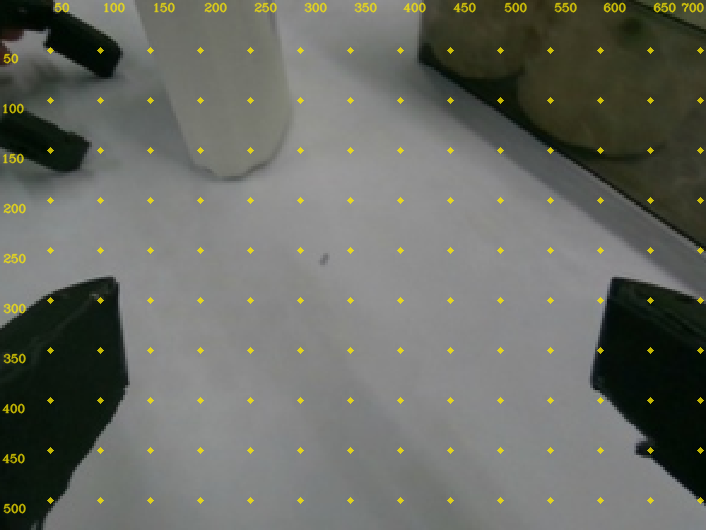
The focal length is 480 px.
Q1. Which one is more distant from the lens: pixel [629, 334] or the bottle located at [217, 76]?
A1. The bottle located at [217, 76].

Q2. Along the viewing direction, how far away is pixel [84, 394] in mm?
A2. 69 millimetres.

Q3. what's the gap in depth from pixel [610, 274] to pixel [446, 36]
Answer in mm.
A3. 53 millimetres.

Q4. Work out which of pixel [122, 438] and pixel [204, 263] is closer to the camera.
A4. Pixel [122, 438].

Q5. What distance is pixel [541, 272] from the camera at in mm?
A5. 208 millimetres.

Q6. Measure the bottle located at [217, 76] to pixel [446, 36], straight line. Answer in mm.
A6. 130 millimetres.

